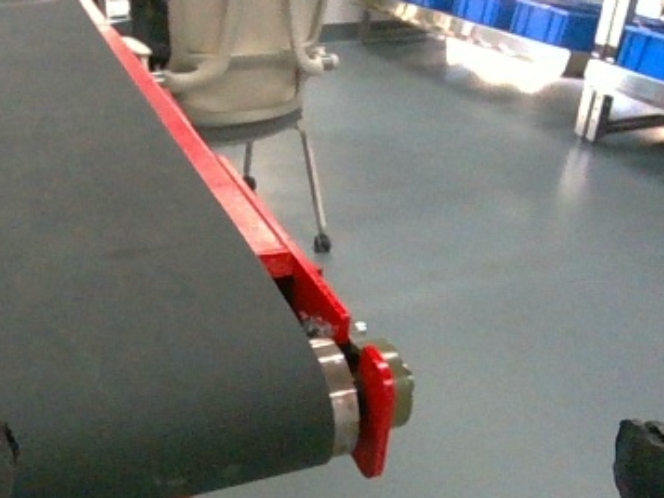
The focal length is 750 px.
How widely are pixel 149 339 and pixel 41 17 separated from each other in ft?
3.621

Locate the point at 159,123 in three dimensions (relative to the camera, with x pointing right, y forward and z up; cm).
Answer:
(-21.1, 89.9, 15.2)

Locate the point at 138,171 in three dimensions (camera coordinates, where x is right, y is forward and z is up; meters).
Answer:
(-0.202, 0.765, 0.080)

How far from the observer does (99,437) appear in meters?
0.432

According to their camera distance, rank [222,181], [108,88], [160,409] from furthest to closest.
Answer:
1. [108,88]
2. [222,181]
3. [160,409]

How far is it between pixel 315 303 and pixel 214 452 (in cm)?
16.7

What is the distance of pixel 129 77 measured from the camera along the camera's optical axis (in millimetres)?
1064

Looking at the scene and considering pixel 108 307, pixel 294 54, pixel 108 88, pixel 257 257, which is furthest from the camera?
pixel 294 54

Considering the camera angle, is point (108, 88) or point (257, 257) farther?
point (108, 88)

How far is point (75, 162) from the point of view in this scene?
0.782 metres

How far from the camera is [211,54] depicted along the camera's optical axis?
185.3cm

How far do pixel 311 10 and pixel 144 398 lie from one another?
5.353 feet

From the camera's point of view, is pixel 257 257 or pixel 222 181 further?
pixel 222 181

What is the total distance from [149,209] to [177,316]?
19.1 centimetres

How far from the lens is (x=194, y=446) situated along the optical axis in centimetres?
45.4

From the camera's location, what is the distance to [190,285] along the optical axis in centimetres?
56.8

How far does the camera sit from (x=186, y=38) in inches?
71.36

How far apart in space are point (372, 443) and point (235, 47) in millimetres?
1506

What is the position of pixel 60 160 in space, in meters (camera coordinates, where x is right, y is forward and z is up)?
(-0.291, 0.779, 0.095)

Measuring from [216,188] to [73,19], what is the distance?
823 millimetres

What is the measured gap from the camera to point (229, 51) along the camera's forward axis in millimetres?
1843

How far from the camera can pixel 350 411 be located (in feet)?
1.656

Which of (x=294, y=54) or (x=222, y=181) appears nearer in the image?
(x=222, y=181)
